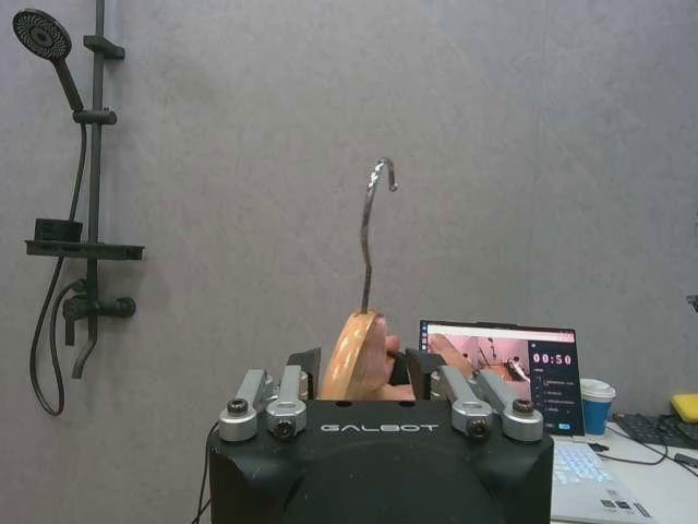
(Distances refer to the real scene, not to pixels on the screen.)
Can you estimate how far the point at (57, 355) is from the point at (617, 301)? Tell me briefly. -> It's about 161.5 centimeters.
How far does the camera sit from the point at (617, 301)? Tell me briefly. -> 111.8 centimeters, roughly.
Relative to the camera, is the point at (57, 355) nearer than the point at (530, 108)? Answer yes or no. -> no
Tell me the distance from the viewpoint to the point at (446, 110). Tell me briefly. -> I'd say 114.0 centimeters.
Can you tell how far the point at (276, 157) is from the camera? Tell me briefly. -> It's 119.4 centimeters away.
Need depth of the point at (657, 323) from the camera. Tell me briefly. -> I'd estimate 111.0 centimeters.
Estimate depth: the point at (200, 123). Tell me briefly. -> That's 121.2 centimeters.
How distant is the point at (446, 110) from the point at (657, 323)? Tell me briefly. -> Roughly 78.7 centimeters.
